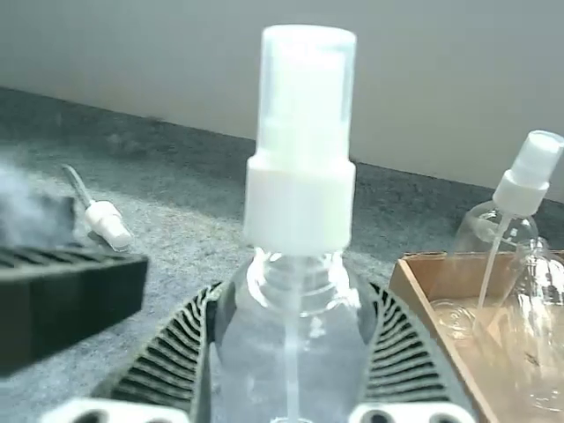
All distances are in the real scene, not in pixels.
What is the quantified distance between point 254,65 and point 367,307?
0.400 meters

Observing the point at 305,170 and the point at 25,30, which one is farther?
the point at 25,30

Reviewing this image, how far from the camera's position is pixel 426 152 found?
455mm

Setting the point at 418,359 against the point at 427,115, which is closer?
the point at 418,359

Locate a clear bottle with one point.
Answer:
[291, 352]

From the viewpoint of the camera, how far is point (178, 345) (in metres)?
0.092

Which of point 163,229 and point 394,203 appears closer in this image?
point 163,229

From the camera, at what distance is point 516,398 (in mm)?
241

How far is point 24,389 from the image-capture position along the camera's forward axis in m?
0.210

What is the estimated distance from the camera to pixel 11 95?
513 millimetres

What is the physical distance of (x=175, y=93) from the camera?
483mm

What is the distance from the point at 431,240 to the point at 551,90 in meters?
0.196

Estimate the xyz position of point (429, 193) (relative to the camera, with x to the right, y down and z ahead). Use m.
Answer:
(0.149, -0.020, 0.433)

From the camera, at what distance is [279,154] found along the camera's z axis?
0.242 feet

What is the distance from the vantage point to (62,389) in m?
0.213

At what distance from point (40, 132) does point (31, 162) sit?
69mm

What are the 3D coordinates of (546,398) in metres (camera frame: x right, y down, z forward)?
(0.156, 0.115, 0.243)

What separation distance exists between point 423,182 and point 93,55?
417 mm
